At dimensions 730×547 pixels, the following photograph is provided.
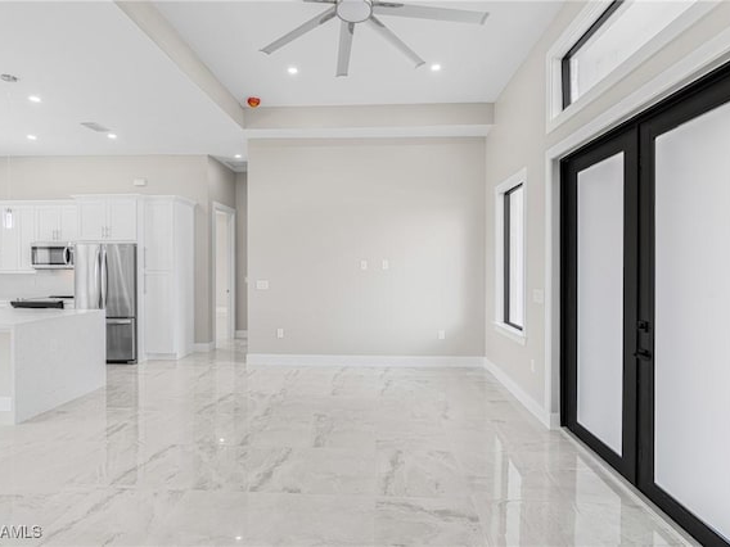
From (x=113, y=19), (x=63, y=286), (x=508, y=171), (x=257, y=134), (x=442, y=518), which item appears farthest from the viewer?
(x=63, y=286)

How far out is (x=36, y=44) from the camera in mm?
3512

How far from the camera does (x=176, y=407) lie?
424cm

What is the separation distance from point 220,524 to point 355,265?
408cm

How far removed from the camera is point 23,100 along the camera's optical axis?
4.74 metres

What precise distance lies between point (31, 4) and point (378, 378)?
180 inches

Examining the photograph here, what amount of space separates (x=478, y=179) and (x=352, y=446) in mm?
3994

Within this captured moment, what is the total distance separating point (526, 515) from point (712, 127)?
6.96 feet

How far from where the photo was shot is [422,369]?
19.4ft

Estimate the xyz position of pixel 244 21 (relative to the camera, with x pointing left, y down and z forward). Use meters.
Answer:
(0.99, -2.08, 3.71)

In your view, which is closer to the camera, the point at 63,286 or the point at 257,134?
the point at 257,134

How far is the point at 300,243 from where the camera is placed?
240 inches

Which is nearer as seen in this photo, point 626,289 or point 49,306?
point 626,289

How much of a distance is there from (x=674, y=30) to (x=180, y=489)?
3566mm

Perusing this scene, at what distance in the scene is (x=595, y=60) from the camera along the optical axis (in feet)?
10.3

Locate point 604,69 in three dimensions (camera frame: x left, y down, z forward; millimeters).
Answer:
(-1611, -1369, 3028)

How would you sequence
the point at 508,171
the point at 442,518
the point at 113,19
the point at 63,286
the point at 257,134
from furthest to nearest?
the point at 63,286 → the point at 257,134 → the point at 508,171 → the point at 113,19 → the point at 442,518

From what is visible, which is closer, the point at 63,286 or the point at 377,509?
the point at 377,509

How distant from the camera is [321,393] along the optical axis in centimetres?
473

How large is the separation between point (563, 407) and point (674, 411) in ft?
4.70

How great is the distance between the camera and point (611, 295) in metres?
3.00

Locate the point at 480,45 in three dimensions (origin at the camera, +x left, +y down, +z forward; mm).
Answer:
(-1059, -2102, 4148)

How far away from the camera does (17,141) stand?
627cm
